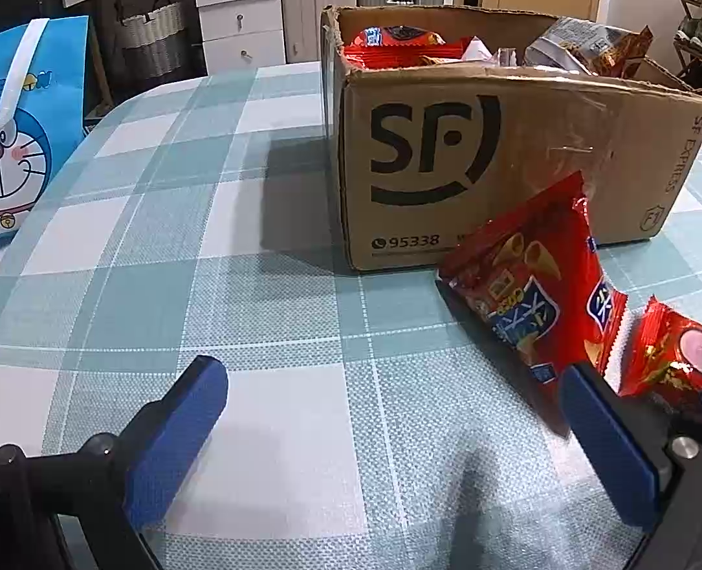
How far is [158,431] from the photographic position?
0.078 m

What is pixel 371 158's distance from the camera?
0.155m

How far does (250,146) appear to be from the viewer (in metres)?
0.312

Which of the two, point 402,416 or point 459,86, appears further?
point 402,416

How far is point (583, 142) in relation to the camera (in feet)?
0.488

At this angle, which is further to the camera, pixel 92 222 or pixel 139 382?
pixel 92 222

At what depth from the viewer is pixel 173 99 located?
411 mm

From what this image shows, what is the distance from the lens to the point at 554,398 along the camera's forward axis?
15.1 centimetres

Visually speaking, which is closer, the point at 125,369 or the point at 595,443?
the point at 595,443

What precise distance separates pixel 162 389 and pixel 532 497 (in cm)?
16.6

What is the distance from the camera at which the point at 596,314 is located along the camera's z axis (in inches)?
5.30

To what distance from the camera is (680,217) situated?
0.759ft

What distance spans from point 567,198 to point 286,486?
16.1cm

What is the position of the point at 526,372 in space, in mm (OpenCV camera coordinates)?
(79, 42, 167)

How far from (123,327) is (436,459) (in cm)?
16.9

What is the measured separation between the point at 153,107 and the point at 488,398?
0.463m

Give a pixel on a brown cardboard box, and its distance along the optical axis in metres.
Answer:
(470,151), 0.153 metres

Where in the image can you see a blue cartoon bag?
[10, 131]

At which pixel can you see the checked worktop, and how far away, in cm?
[250, 241], 23.3 cm

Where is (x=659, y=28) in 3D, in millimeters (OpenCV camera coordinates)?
(1701, -1407, 1364)
